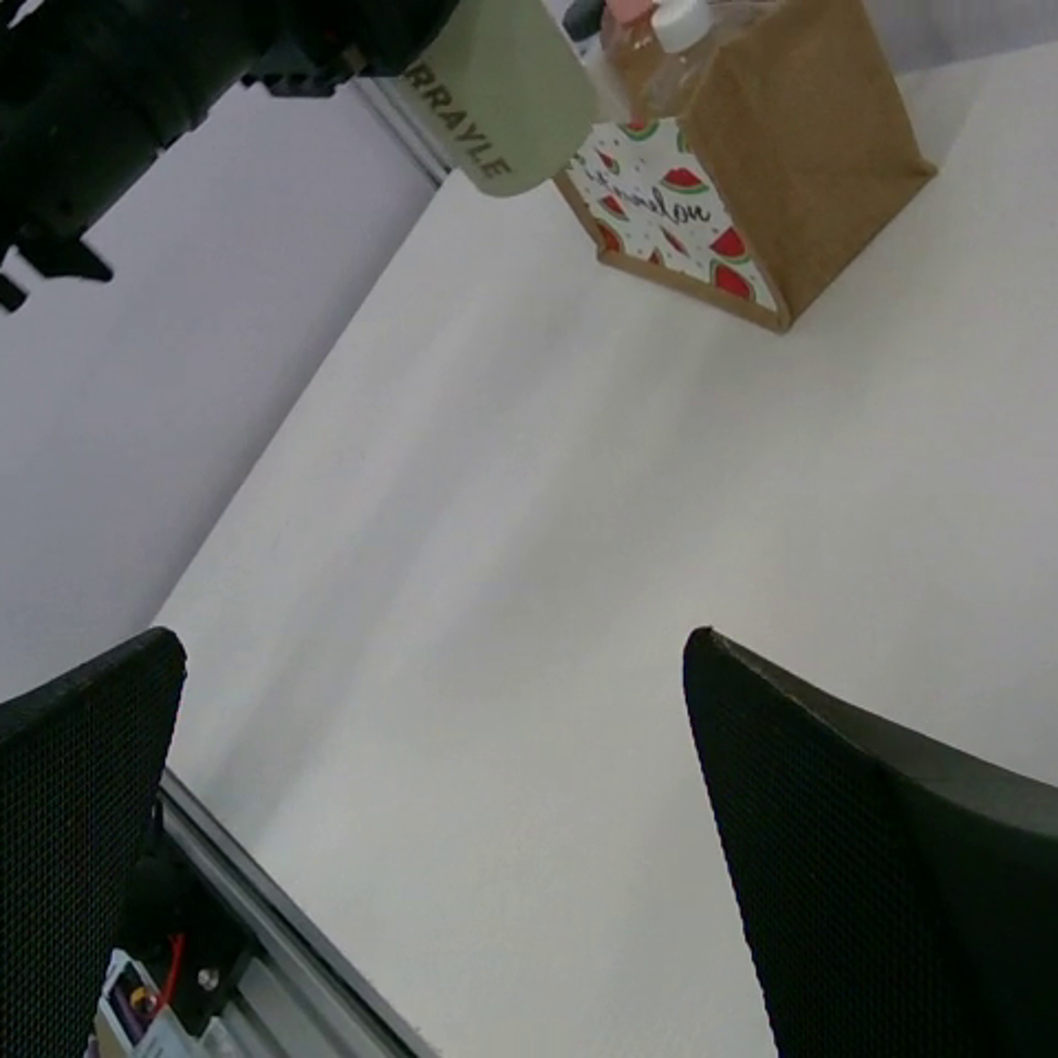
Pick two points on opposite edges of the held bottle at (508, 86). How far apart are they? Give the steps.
Actual size ≈ 6.5 cm
Endpoints: (439, 144), (565, 40)
Size in pixels = √((565 − 439)² + (144 − 40)²) = 163 px
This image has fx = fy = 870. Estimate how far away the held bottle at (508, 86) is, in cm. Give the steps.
Depth = focal length × actual size ÷ size in pixels = 870 × 6.5 ÷ 163 = 34.7 cm
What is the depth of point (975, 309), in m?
0.467
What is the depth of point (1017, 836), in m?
0.061
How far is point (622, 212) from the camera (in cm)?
61.7
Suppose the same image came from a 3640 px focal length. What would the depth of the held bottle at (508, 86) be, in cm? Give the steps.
Depth = focal length × actual size ÷ size in pixels = 3640 × 6.5 ÷ 163 = 145.2 cm
